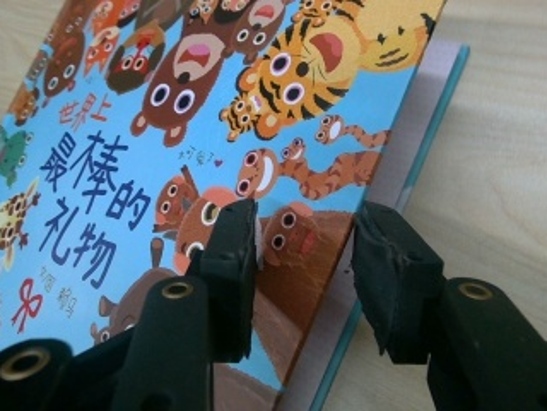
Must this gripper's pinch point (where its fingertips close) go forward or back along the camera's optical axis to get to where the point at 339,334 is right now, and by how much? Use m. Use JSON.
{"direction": "forward", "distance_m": 0.029}

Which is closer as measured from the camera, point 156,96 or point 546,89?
point 546,89

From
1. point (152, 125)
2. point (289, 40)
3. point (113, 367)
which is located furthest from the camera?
point (152, 125)

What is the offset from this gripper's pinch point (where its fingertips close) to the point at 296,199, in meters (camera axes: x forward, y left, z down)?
(0.002, 0.002, -0.008)

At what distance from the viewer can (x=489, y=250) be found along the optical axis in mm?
130

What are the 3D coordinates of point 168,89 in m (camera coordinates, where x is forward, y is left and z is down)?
(0.187, 0.053, -0.058)

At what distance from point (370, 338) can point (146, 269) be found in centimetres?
9.7

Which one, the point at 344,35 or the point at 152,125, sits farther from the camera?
the point at 152,125

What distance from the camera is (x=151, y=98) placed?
0.192m

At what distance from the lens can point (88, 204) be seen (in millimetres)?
194

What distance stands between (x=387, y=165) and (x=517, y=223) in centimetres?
5.0

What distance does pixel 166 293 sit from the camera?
6.8cm

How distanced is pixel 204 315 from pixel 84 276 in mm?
144

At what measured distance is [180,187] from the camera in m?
0.165

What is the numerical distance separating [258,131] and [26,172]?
0.555 ft

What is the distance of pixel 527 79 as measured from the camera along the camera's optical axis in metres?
0.139

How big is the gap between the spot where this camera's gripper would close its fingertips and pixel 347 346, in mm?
58

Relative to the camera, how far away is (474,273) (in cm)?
13.0

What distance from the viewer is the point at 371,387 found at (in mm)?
133

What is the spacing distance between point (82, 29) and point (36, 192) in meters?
0.112

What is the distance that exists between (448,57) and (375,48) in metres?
0.054

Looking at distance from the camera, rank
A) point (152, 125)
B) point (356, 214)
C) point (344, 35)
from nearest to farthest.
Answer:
point (356, 214), point (344, 35), point (152, 125)

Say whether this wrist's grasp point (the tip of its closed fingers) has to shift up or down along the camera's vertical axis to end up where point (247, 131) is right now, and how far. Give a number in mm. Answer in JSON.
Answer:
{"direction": "up", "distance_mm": 36}

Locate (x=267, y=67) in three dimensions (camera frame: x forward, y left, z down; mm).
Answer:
(156, 3, -58)

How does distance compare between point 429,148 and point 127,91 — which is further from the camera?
point 127,91

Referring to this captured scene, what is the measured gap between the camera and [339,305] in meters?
0.144

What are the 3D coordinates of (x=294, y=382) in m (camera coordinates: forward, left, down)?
(0.144, -0.008, 0.069)
